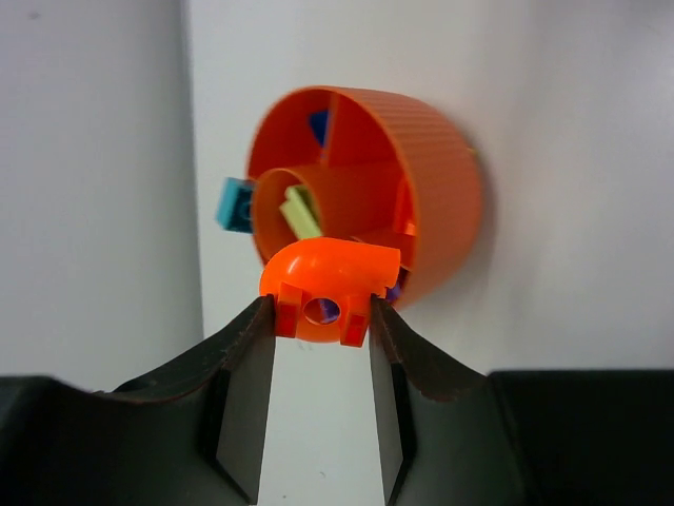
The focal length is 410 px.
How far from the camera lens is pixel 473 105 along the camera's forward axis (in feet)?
0.88

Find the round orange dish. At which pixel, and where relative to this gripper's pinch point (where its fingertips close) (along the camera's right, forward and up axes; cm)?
(441, 158), offset (6.5, 8.9, 7.3)

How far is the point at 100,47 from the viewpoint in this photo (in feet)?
1.52

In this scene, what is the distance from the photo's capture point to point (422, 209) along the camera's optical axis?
0.22 meters

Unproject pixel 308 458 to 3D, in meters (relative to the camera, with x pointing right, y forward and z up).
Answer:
(-0.040, 0.506, -0.252)

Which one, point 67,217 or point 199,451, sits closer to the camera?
point 199,451

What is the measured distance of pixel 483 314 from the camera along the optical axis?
295 mm

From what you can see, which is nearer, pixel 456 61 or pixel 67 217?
pixel 456 61

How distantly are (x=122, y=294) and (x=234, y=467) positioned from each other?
0.56m

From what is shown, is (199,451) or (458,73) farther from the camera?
(458,73)

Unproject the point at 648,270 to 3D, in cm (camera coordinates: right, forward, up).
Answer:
(16.6, 22.0, -0.9)

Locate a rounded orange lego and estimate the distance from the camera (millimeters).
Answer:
(329, 277), 140 millimeters

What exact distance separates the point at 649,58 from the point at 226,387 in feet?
0.80

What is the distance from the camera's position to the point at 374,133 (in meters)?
0.26

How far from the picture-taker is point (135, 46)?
48.7 centimetres

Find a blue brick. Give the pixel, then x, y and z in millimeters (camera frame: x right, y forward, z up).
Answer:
(319, 125), at (-15, 291, 90)

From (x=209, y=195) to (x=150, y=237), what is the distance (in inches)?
4.55

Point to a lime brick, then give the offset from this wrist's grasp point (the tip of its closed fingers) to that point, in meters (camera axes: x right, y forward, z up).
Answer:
(299, 211), offset (-0.017, 0.085, 0.042)

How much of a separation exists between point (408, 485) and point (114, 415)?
50 millimetres

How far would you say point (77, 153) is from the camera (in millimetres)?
478

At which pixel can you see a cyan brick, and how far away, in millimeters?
(234, 202), 274 millimeters

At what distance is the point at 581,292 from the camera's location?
0.25 meters
